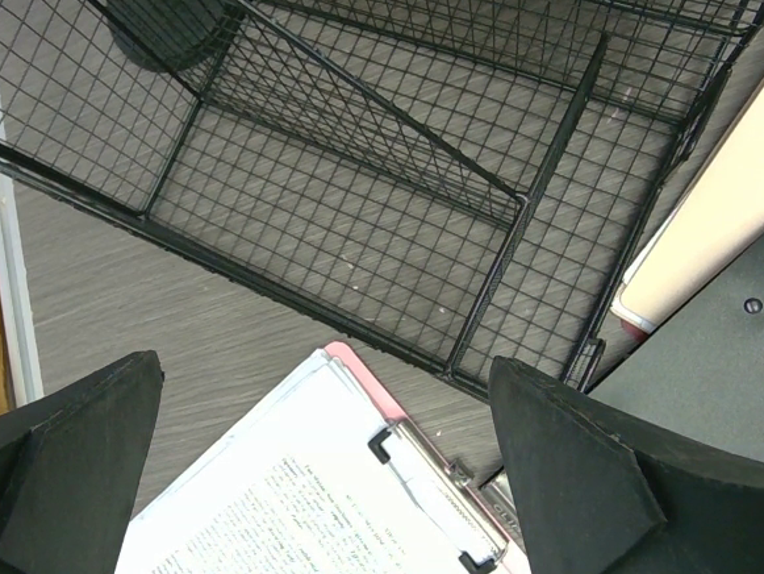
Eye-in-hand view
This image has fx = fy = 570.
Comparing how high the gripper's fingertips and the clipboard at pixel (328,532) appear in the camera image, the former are higher.
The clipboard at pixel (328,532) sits 22.7 centimeters from the gripper's fingertips.
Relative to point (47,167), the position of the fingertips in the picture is lower.
